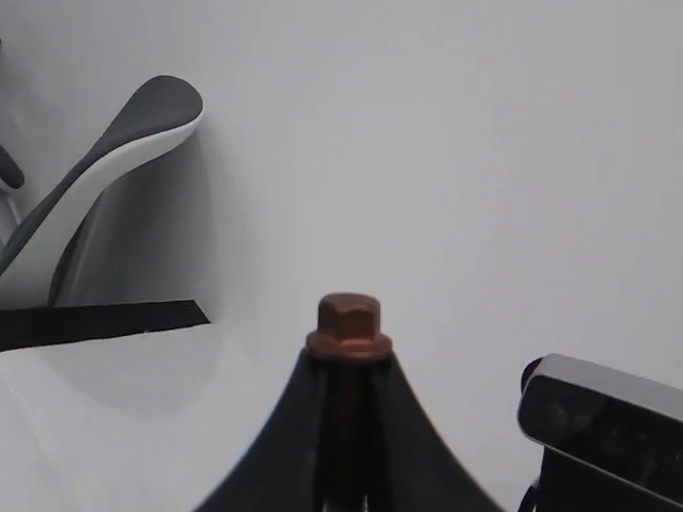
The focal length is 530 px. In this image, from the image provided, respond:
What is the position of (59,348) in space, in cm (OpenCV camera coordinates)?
(-27.6, 11.2, 52.0)

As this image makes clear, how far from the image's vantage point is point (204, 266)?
0.71 m

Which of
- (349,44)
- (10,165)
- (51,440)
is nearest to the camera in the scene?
(51,440)

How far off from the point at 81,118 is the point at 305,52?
41.9cm

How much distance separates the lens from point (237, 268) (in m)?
0.69

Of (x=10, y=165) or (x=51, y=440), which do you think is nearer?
(x=51, y=440)

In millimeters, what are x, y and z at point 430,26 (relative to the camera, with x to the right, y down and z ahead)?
(94, -222, 567)

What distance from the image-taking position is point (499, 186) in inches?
20.93

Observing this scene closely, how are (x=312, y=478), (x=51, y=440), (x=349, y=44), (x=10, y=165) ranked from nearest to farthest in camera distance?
(x=312, y=478) < (x=51, y=440) < (x=349, y=44) < (x=10, y=165)

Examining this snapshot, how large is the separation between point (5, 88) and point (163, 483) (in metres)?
0.81

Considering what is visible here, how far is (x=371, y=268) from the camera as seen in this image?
0.60m

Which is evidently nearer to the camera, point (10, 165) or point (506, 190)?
point (506, 190)

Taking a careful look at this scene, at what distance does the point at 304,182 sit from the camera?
638mm

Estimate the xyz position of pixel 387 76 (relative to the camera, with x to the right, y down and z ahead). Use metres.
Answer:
(0.051, -0.175, 0.589)

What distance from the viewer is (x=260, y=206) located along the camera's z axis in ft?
2.19

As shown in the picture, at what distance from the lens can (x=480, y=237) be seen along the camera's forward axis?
0.54 meters

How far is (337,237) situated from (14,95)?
0.70 m

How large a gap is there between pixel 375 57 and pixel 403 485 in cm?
57.7

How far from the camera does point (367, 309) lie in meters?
0.10

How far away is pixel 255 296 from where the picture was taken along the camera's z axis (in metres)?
0.67

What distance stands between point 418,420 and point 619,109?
1.614 ft

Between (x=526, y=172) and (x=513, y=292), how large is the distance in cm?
12.0

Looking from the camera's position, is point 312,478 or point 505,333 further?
point 505,333
